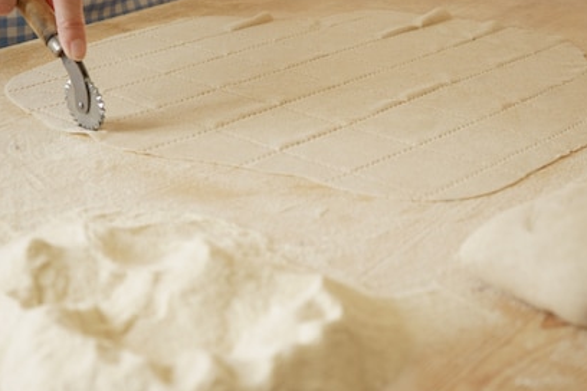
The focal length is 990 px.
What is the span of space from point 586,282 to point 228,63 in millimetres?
714

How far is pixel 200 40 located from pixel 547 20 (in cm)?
56

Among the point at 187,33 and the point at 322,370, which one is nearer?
the point at 322,370

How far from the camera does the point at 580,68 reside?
1353 millimetres

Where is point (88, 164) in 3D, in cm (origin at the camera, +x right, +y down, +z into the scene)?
(-22, -3, 105)

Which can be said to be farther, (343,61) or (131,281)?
(343,61)

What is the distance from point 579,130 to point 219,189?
436mm

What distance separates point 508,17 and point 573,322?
2.95ft

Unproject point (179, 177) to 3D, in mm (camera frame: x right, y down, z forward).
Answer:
(-119, -19, 1028)

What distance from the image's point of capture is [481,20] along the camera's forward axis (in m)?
1.56

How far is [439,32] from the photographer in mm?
1486

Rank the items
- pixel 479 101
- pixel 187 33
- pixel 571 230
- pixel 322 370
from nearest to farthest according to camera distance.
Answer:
pixel 322 370, pixel 571 230, pixel 479 101, pixel 187 33

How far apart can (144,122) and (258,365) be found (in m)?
0.57

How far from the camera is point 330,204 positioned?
97 centimetres

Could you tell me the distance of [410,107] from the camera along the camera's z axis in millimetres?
1210

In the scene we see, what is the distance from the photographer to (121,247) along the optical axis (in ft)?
2.79

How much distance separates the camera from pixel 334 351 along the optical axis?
687 mm

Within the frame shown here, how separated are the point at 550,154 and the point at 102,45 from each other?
680mm

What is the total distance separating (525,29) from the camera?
4.98 feet

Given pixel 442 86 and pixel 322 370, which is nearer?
pixel 322 370

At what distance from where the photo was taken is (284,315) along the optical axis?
73cm

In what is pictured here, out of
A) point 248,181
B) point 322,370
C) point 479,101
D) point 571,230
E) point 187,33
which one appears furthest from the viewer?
point 187,33

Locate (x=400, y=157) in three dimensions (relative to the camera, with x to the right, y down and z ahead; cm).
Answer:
(12, -4, 107)
